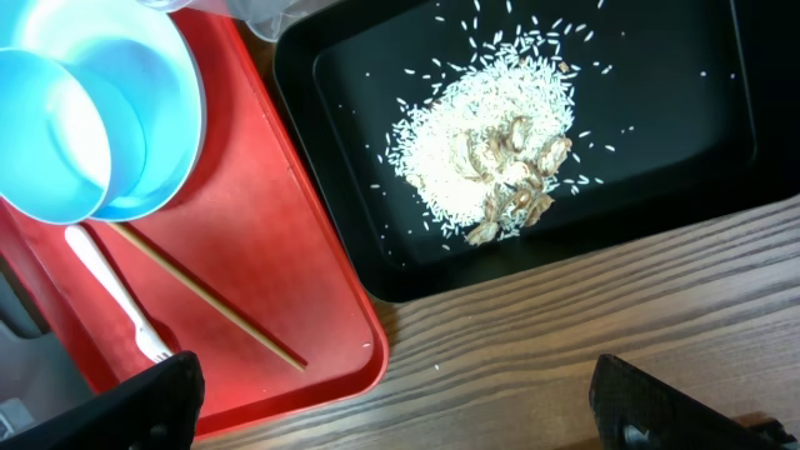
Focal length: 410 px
Distance from the jaw tips to the red tray located at (243, 230) along the approach axis? [meters] -> 0.22
Distance from the jaw tips to the black tray located at (704, 163) along the approach axis? [meters] -> 0.17
Relative to the gripper's current aim, how far over and up or down is the black tray located at (704, 163)? [meters] -> 0.19 right and 0.00 up
My fingers vs the red tray located at (243, 230): how far apart, left to right? [meters] -> 0.12 left
